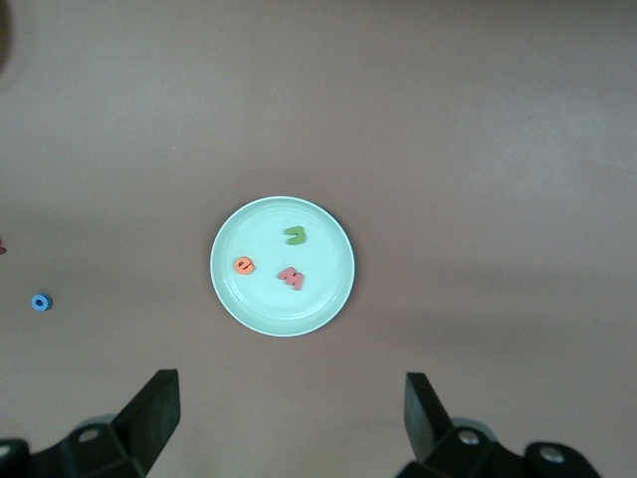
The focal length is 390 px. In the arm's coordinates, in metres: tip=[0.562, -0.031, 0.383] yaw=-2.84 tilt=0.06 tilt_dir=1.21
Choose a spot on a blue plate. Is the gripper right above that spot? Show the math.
Blue plate: pixel (284, 233)
Where the gripper would land: (319, 239)
Offset right in the picture ~ -0.050 m
Offset up in the picture ~ 0.009 m
Picture right, in the arm's axes = (cos(yaw), sin(yaw)) = (cos(-2.84), sin(-2.84)) = (-0.955, -0.297)
Picture up, in the arm's axes = (-sin(yaw), cos(yaw)) = (0.297, -0.955)
Move = offset right * picture right + offset up * picture up = -0.050 * (-0.955, -0.297) + 0.009 * (0.297, -0.955) = (0.050, 0.006) m
Target = tip + move = (0.562, -0.031) + (0.050, 0.006) = (0.612, -0.025) m
Length of the move = sqrt(0.050**2 + 0.006**2) = 0.050 m
Lined up (within 0.02 m)? 0.050 >= 0.02, so no
